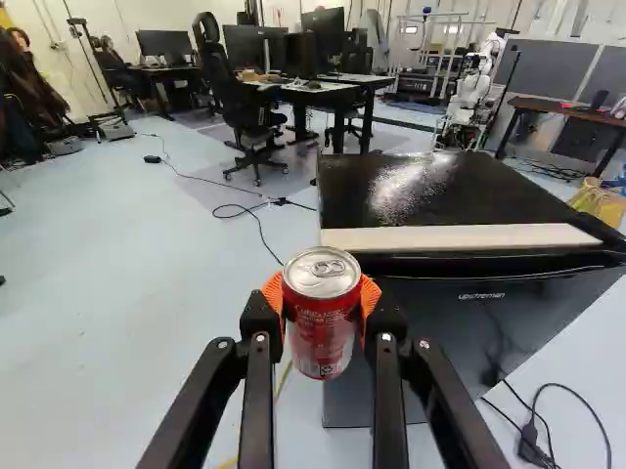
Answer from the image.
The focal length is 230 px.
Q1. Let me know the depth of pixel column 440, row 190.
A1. Roughly 467 millimeters.

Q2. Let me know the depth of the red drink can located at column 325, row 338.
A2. Roughly 168 millimeters.

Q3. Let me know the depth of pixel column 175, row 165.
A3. Roughly 2564 millimeters.

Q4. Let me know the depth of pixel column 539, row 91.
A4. Roughly 2445 millimeters.

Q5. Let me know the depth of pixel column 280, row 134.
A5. Roughly 3198 millimeters.

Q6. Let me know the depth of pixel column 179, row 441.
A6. Roughly 81 millimeters.

